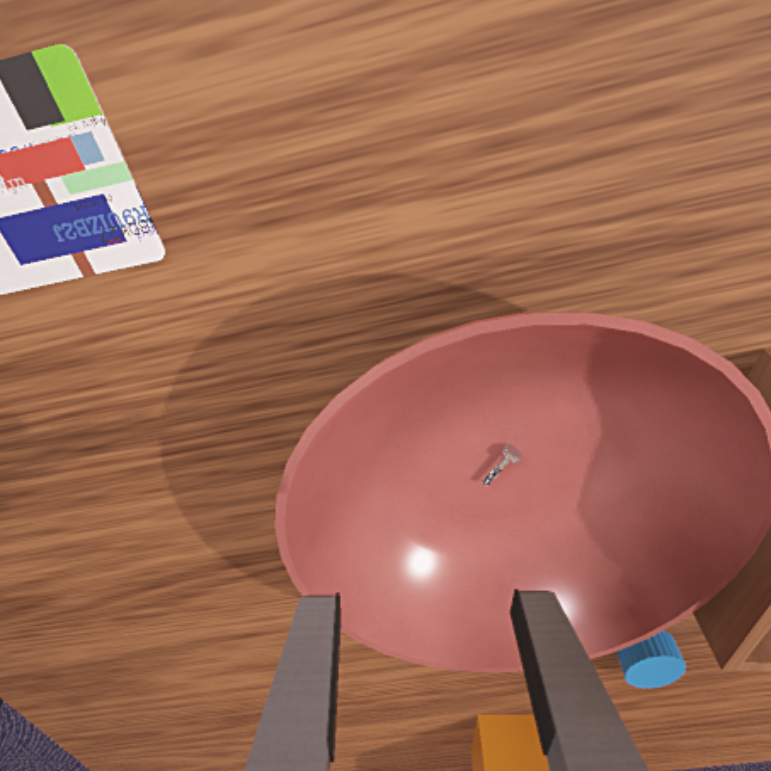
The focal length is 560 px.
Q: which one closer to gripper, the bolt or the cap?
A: the bolt
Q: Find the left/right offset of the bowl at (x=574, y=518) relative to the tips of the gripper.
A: right 69 mm
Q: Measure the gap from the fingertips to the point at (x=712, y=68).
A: approx. 147 mm
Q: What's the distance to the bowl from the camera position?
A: approx. 227 mm
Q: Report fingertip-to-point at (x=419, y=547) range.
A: approx. 118 mm
